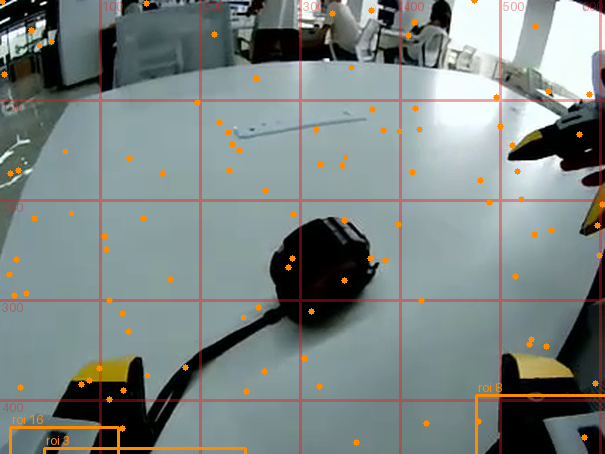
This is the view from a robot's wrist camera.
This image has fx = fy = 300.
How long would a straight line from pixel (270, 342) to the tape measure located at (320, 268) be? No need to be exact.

3 inches

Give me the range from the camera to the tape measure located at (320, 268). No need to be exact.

9 inches

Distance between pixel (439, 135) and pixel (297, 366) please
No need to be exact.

23 inches

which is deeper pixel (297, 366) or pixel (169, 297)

Pixel (169, 297)

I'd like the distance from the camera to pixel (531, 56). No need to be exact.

122 inches

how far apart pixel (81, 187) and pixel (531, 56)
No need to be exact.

213 inches

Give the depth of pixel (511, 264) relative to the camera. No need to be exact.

12 inches

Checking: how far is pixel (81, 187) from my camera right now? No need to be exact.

15 inches

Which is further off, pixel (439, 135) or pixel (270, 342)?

Pixel (439, 135)

